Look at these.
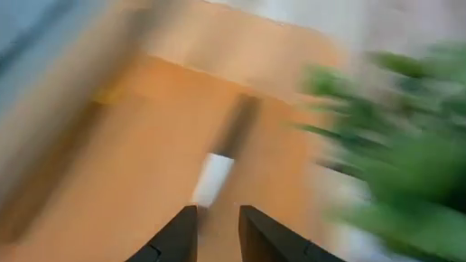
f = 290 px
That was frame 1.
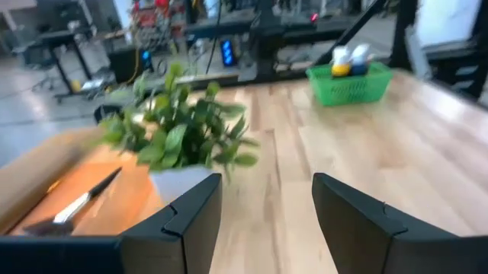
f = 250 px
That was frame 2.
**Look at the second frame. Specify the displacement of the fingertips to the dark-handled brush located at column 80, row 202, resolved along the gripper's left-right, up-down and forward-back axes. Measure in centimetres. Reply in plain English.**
Approximately 23.4 cm to the left, 13.7 cm down and 18.3 cm forward.

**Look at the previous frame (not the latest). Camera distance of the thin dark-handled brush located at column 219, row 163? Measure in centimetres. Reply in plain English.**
The thin dark-handled brush located at column 219, row 163 sits about 23.5 cm away.

